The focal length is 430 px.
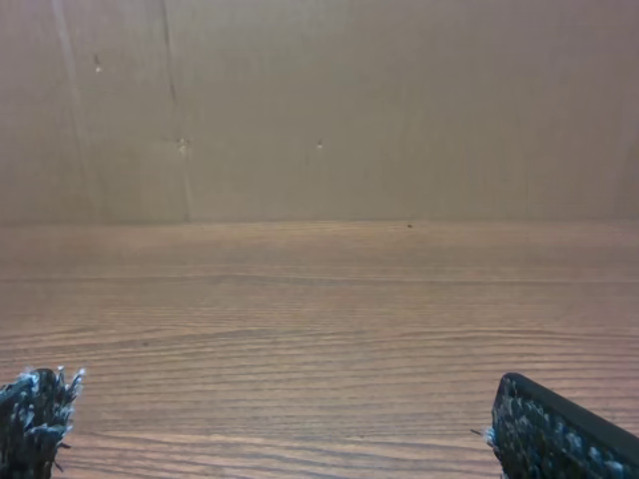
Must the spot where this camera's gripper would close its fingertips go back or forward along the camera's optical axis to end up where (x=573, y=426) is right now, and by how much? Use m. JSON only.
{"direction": "back", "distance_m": 0.019}

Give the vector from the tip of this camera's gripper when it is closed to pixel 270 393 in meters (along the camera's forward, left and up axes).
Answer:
(0.242, 0.031, -0.086)

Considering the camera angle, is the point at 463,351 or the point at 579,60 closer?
the point at 463,351

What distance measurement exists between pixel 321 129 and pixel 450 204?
214mm

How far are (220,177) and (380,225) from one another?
9.35 inches

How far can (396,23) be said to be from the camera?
534mm

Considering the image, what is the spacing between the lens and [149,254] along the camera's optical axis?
542 mm

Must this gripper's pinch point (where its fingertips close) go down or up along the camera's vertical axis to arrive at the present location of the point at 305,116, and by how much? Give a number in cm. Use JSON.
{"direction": "up", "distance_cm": 19.9}

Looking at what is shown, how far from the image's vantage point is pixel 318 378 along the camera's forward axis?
353 millimetres

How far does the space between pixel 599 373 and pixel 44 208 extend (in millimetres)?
711

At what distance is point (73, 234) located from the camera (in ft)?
1.955

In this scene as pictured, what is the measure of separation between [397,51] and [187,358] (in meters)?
0.439

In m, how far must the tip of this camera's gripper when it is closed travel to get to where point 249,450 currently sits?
0.228

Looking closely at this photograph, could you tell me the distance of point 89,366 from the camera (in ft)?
1.175

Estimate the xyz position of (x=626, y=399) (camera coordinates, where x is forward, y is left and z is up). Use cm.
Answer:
(33.9, -22.7, -11.9)

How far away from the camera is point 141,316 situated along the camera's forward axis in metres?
0.424

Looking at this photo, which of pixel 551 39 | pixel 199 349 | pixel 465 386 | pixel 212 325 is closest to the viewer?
pixel 465 386

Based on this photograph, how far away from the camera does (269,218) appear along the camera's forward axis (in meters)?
0.638

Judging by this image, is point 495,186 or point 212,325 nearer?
point 212,325

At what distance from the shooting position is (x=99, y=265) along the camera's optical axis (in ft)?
1.693

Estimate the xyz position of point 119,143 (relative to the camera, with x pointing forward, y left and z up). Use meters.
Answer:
(0.586, 0.282, 0.136)

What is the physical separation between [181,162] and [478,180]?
0.417 metres

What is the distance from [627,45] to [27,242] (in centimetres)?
82.0

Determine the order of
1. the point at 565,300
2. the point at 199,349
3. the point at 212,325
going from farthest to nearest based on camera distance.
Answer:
the point at 565,300
the point at 212,325
the point at 199,349

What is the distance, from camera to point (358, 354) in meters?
0.380

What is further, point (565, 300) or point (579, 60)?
point (579, 60)

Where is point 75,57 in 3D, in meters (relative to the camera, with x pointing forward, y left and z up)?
(0.539, 0.321, 0.239)
